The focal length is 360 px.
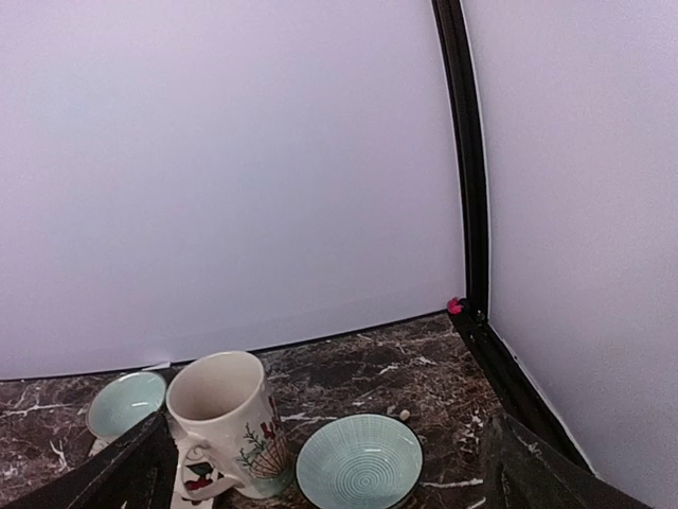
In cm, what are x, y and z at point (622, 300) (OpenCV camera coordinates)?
(24.9, 3.8, 23.8)

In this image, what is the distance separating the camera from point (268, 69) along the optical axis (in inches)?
16.86

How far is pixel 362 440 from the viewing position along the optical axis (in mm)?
317

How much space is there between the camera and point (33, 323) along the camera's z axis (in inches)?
21.47

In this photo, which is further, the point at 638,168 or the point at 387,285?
the point at 387,285

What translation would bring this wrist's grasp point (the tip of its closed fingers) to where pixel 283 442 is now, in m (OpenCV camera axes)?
(-0.044, 0.125, 0.218)

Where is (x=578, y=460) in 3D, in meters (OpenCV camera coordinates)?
(0.277, 0.227, 0.292)

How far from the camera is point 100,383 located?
53.0 centimetres

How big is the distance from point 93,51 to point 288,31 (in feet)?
0.940

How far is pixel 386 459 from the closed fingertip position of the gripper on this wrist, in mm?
258

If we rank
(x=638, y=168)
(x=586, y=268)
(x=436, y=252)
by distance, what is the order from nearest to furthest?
(x=638, y=168), (x=586, y=268), (x=436, y=252)

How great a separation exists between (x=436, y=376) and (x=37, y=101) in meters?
0.708

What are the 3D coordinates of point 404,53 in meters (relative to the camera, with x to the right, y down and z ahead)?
(0.101, -0.271, 0.430)

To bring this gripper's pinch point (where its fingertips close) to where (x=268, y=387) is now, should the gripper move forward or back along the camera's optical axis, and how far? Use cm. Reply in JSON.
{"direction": "forward", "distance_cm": 20.2}

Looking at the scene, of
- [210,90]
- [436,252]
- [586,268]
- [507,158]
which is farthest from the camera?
[436,252]

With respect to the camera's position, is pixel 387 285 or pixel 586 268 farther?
pixel 387 285

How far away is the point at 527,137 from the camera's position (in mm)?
343

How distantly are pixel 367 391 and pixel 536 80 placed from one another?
0.402 m

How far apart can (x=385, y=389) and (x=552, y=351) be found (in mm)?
213

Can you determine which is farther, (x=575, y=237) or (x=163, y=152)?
(x=163, y=152)

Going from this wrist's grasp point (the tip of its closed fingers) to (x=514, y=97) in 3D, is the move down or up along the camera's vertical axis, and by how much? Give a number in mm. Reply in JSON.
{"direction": "up", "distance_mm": 228}

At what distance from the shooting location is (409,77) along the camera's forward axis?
1.456 ft

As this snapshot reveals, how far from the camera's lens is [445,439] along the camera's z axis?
1.102ft

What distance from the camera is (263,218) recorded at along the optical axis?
506 millimetres

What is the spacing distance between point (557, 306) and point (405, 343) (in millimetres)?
222

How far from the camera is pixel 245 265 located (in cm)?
52.9

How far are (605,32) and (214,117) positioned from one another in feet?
1.468
